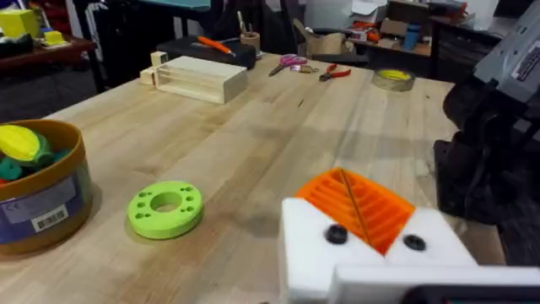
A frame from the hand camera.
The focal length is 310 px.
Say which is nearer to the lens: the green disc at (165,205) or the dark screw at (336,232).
The dark screw.
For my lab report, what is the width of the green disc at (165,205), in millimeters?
86 mm.
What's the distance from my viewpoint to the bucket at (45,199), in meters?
0.303 m.
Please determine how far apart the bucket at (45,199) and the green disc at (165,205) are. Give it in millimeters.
129 mm.
